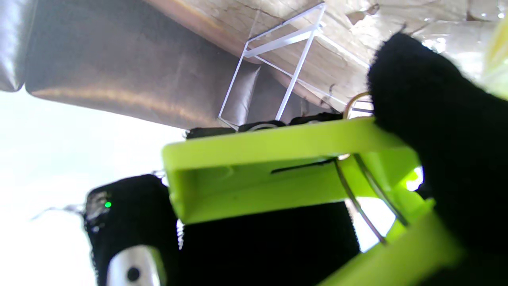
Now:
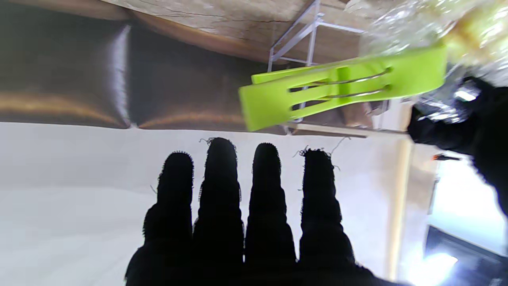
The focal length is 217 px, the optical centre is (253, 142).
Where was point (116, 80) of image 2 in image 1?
[8, 16]
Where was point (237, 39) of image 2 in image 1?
[209, 16]
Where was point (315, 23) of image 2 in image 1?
[313, 33]
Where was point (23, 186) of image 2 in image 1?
out of view
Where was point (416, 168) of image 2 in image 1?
hidden
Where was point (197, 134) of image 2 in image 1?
[127, 122]
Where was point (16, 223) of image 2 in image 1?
out of view
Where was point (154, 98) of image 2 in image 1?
[69, 58]
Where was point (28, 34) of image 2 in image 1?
out of view
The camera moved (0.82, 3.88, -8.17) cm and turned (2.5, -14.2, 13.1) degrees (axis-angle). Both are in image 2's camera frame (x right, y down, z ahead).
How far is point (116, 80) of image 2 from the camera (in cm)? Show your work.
Match in image 1: (8, 16)
Lens distortion: too large to triangulate
Depth ≈ 40.4 cm
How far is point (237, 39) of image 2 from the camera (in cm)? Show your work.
Match in image 1: (209, 16)
Lens distortion: small
Without the rotation = (209, 16) rotated by (-2.5, 14.2, -13.1) degrees = (239, 39)
Parallax in x = 239 - 237 = 2 px, too small to triangulate
Depth ≈ 49.3 cm
